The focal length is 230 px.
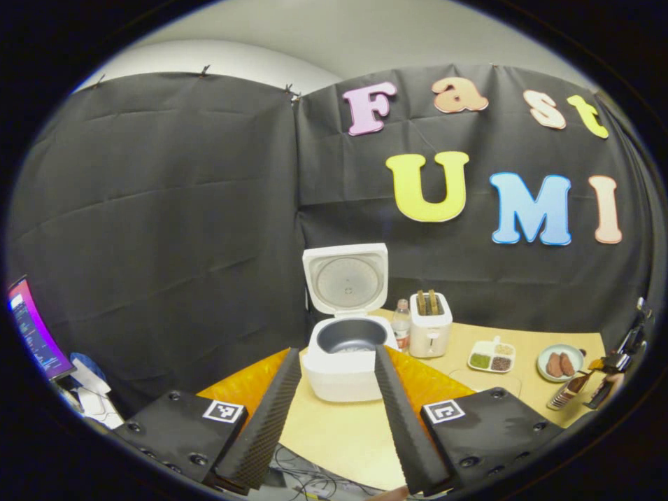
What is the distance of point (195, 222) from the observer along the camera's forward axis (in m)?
0.802

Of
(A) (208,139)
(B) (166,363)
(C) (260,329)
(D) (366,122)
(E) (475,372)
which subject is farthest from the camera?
(C) (260,329)

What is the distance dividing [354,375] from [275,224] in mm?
918

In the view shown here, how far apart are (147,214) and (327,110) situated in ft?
3.615

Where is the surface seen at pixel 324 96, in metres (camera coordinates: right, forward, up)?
(-0.059, 1.044, 1.057)

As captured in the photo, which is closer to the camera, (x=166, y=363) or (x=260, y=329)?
(x=166, y=363)

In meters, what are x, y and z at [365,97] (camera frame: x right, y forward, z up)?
(0.160, 0.902, 0.908)

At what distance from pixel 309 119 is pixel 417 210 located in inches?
35.71

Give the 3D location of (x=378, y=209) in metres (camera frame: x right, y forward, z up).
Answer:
(0.207, 1.025, 0.220)

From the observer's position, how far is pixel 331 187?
3.751 feet

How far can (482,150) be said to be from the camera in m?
0.662

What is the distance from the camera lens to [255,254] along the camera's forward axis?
104.9cm

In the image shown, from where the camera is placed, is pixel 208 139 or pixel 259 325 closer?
pixel 208 139

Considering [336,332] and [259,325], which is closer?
[336,332]

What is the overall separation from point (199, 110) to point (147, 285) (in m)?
0.911

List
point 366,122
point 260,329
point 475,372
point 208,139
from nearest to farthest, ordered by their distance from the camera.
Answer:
point 475,372, point 208,139, point 366,122, point 260,329

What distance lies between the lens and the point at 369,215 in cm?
105.6

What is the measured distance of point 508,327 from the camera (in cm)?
73.8

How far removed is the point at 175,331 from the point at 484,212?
139.1 cm

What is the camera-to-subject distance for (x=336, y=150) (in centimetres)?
108.2

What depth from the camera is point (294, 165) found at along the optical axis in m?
1.209

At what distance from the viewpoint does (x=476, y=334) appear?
0.704 m

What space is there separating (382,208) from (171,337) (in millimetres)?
1158
